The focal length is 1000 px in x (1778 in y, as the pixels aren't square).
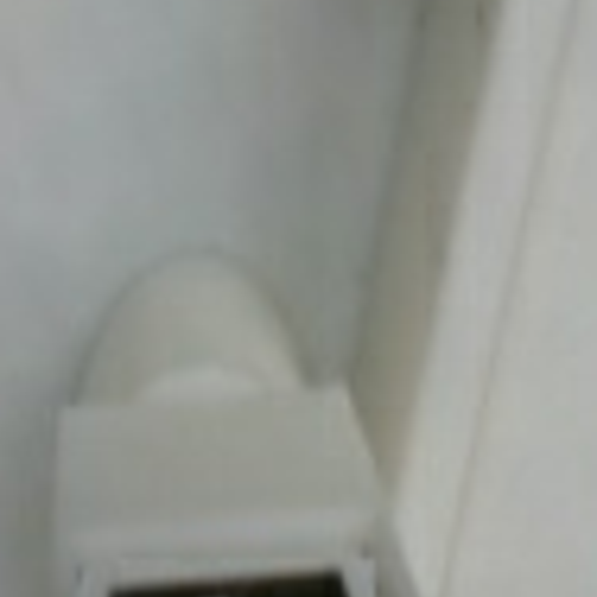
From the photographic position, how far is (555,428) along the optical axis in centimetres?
11.3

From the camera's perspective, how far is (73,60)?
124mm

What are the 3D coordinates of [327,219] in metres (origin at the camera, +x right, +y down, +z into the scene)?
(0.004, -0.006, 0.132)

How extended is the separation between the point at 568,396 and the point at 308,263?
3.5cm

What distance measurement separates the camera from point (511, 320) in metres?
0.11

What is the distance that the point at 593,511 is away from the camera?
0.378 ft

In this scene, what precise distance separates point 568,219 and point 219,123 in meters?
0.04

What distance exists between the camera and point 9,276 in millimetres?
128

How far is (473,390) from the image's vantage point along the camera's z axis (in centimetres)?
11.1

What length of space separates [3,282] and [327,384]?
0.04 meters

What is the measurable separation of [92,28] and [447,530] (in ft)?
0.18

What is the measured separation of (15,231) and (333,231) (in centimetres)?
4.1

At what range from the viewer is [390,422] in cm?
11.9

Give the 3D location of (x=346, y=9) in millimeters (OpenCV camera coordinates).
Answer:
(6, -21, 128)

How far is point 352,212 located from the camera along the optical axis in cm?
13.2

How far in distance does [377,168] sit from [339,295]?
0.42 inches

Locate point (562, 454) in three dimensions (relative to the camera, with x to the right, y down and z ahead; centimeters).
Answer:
(2.8, 1.0, 11.4)

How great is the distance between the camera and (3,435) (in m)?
0.13
